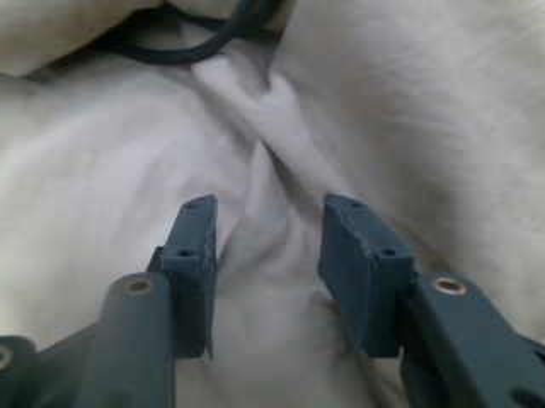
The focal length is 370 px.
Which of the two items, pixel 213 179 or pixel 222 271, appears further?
pixel 213 179

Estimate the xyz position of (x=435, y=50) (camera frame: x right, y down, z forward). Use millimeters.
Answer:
(40, -39, 96)

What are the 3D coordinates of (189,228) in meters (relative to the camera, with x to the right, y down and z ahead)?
(-0.019, 0.006, 0.084)

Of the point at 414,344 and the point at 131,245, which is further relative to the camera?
the point at 131,245

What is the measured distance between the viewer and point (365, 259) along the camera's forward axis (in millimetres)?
78

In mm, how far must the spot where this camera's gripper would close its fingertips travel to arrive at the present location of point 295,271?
17

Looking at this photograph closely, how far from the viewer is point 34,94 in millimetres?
157

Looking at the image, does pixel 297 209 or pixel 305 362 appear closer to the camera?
pixel 305 362

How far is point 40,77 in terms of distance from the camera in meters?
0.16

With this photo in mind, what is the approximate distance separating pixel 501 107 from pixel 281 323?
0.256 ft

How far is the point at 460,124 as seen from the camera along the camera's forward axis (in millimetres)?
95

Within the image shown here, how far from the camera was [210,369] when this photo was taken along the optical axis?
0.312 feet

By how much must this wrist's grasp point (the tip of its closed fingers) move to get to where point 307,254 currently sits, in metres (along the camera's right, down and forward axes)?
(0.013, 0.009, 0.005)

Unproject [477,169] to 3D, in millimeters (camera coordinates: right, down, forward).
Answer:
(50, -9, 95)

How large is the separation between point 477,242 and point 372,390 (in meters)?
0.05

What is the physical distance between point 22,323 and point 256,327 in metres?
0.07

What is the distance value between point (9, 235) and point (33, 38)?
84 millimetres

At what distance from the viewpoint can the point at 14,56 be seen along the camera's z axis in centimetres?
14.5

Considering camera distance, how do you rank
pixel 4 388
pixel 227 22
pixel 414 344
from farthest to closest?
pixel 227 22 → pixel 414 344 → pixel 4 388

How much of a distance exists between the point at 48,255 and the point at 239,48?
0.11 m

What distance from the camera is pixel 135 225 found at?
119mm

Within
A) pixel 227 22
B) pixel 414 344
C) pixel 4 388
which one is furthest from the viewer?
pixel 227 22

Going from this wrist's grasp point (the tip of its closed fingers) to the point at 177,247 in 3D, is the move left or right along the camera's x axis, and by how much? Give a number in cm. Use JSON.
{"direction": "left", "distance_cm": 1.8}

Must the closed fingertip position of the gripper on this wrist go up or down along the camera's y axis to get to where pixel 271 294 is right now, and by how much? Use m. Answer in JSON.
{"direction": "down", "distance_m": 0.020}

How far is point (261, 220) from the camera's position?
4.71 inches

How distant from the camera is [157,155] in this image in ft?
0.45

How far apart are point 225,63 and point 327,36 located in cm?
6.0
